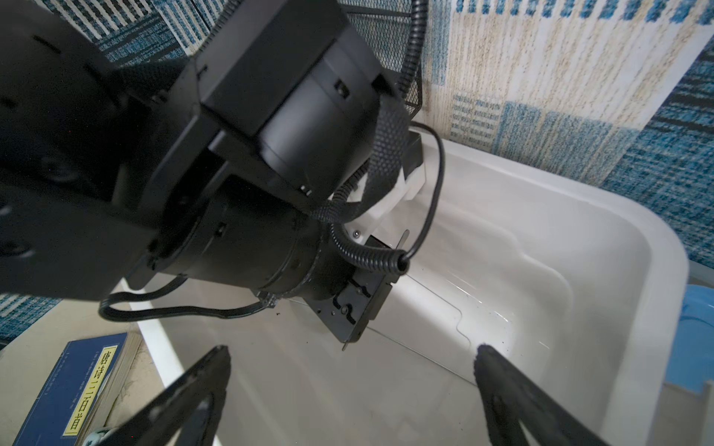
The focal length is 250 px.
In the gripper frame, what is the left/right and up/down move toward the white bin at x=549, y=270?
right by 151 mm, down by 30 mm
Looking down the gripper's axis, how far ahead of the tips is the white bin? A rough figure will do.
about 91 mm
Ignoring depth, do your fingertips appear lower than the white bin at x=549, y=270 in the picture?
yes
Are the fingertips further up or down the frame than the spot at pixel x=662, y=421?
up
